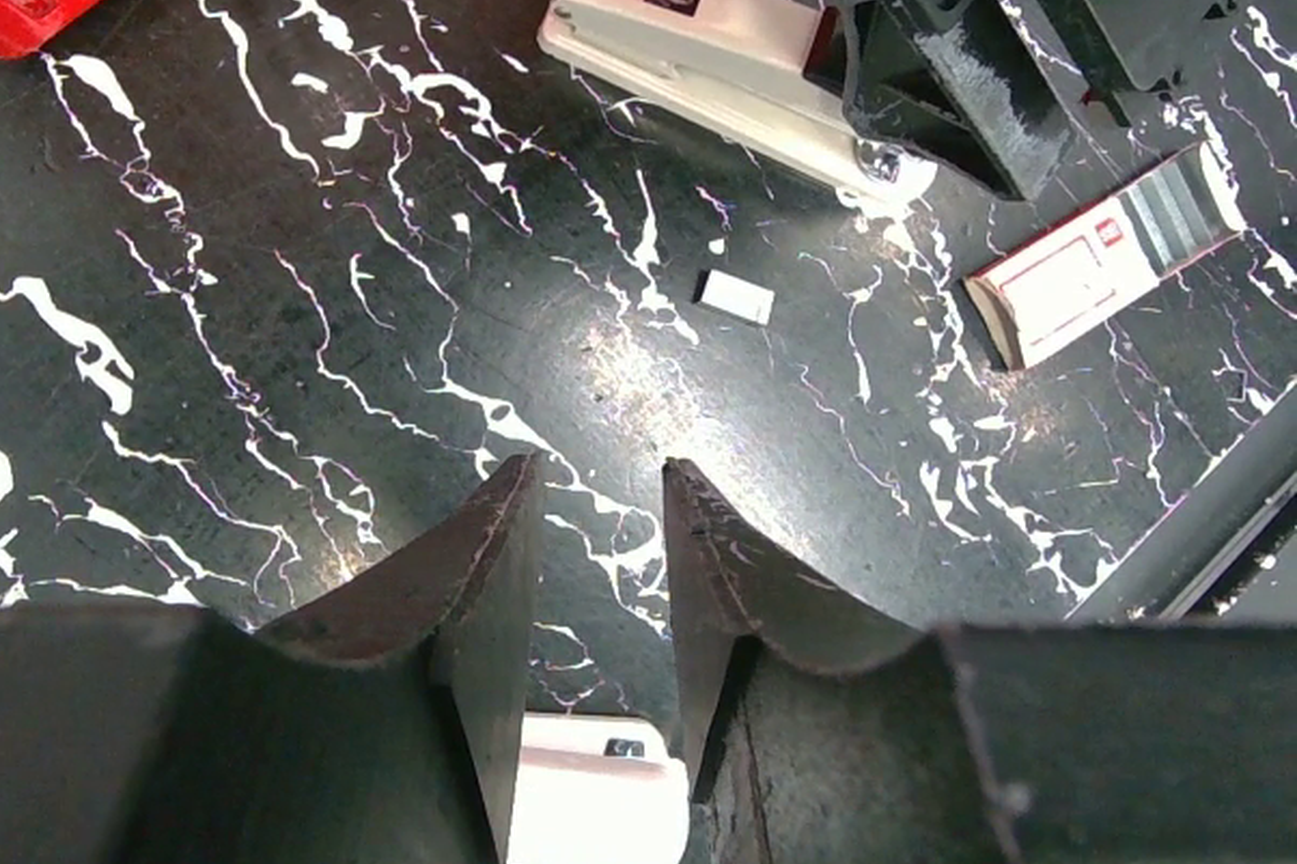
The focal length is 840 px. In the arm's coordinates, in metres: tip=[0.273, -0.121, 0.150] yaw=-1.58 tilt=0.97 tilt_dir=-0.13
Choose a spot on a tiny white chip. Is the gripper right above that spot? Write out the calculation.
Tiny white chip: at (729, 296)
Spot straight below the gripper: (532, 463)
Gap right in the image ≈ 0.067 m
Gap up in the image ≈ 0.060 m
Image right, in the arm's axes = (cos(yaw), sin(yaw)) = (cos(-1.58), sin(-1.58)) = (-0.009, -1.000)
Image up, in the arm's axes = (-sin(yaw), cos(yaw)) = (1.000, -0.009)
Move = gap right × image right + gap up × image up = 0.067 × (-0.009, -1.000) + 0.060 × (1.000, -0.009) = (0.059, -0.068) m
Target = tip + move = (0.273, -0.121) + (0.059, -0.068) = (0.332, -0.189) m
Distance to move = √(0.059² + (-0.068)²) = 0.090 m
Lined up (within 0.02 m)? 0.090 ≥ 0.02, so no
